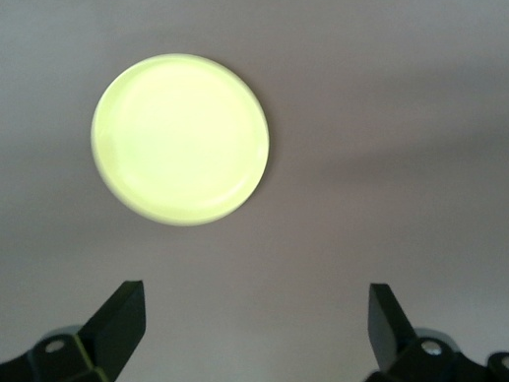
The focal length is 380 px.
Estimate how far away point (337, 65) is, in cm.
39.9
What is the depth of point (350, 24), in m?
0.387
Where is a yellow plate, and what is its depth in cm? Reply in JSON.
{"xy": [179, 130], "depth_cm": 41.1}
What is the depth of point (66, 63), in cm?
39.0
